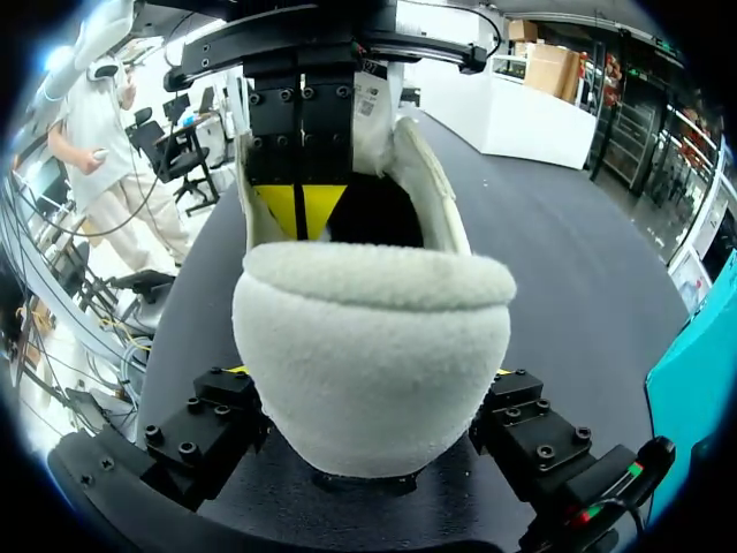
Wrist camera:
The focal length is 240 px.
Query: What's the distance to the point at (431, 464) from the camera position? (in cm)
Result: It's about 9.3 cm away.
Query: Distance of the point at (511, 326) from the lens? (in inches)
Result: The camera is 5.7 in from the point at (511, 326).
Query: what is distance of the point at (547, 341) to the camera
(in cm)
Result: That's 13.4 cm.
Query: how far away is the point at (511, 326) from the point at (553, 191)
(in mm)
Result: Looks like 278 mm.
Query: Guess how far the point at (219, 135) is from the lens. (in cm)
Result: 174.3 cm, roughly.
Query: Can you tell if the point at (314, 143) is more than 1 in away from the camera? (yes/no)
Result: yes
